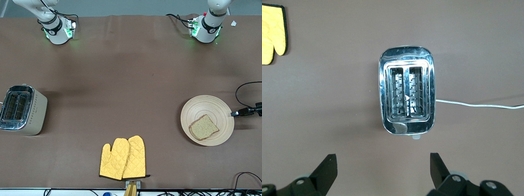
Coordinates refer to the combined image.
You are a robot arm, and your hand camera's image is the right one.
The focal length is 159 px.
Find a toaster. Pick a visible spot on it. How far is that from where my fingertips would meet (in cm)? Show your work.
Where the fingertips would meet: pixel (383, 156), depth: about 16.4 cm
Toaster: pixel (407, 90), depth: about 43.6 cm
Forward = object depth - fingertip depth = 43.6 - 16.4 = 27.2 cm
Right of the fingertips: about 4.7 cm
Down from the fingertips: about -8.1 cm
Straight-line distance = sqrt(forward^2 + right^2 + down^2) = sqrt(27.2^2 + 4.7^2 + (-8.1)^2) = 28.8 cm
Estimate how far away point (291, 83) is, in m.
0.636
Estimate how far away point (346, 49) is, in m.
0.612
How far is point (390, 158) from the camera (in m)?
0.652
